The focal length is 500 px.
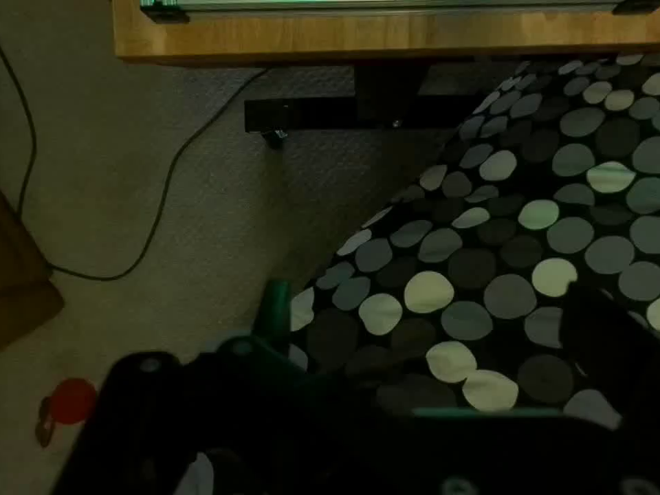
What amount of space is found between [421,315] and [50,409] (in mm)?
1192

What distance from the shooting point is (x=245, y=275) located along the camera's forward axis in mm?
1301

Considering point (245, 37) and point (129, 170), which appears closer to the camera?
point (245, 37)

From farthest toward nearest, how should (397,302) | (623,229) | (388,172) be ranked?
(388,172) → (397,302) → (623,229)

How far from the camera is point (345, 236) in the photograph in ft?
4.176

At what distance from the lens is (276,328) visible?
128 millimetres

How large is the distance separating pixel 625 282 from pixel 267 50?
44.0 centimetres

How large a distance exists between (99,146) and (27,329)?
0.487m

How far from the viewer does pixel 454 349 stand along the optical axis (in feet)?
1.786

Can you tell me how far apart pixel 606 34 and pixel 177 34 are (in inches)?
17.61

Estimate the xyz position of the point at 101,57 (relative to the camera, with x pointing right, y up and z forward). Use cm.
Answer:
(-57.9, 48.2, 128.2)

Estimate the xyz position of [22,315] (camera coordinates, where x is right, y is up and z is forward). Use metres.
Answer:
(-0.712, -0.157, 1.169)

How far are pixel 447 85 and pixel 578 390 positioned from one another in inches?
32.53

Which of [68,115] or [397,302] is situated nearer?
[397,302]

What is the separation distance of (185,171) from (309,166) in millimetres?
321

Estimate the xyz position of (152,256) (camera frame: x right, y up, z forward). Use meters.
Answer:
(-0.464, -0.023, 1.318)

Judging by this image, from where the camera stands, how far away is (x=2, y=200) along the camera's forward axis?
1307 millimetres

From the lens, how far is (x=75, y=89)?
1.296 m

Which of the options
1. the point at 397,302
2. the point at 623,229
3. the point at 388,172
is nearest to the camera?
the point at 623,229

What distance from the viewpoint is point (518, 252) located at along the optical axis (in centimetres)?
55.0

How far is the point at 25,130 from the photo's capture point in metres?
1.318

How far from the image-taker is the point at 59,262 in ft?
4.396
